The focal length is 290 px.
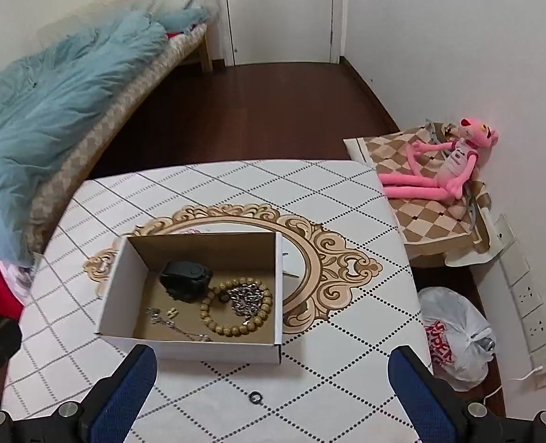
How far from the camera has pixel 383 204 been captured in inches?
16.47

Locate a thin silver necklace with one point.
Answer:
(171, 324)

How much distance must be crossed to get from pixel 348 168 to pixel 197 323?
33.9 cm

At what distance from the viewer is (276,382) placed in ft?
0.845

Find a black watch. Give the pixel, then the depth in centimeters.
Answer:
(185, 282), 29.2 centimeters

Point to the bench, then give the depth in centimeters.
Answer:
(344,408), 23.5 centimeters

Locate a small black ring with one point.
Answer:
(256,398)

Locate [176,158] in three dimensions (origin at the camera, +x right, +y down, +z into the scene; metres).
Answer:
(-0.447, -0.308, 1.291)

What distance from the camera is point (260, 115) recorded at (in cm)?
152.9

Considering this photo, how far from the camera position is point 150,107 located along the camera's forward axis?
173.7cm

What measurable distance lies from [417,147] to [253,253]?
729 millimetres

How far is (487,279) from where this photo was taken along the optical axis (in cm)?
64.1

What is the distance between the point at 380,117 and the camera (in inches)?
58.29

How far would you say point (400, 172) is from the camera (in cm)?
80.6

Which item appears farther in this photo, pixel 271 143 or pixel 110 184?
pixel 271 143

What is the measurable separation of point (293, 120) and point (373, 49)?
2.325 feet

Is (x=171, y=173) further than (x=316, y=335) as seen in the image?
Yes

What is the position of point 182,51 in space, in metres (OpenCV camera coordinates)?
(-0.479, -0.944, 1.331)

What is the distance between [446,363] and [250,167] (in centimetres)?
57.4

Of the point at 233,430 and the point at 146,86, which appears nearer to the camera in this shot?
the point at 233,430

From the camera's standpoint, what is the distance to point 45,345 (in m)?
0.278

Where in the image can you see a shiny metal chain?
(247, 300)

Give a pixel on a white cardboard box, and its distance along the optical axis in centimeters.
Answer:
(199, 346), 22.8 centimeters
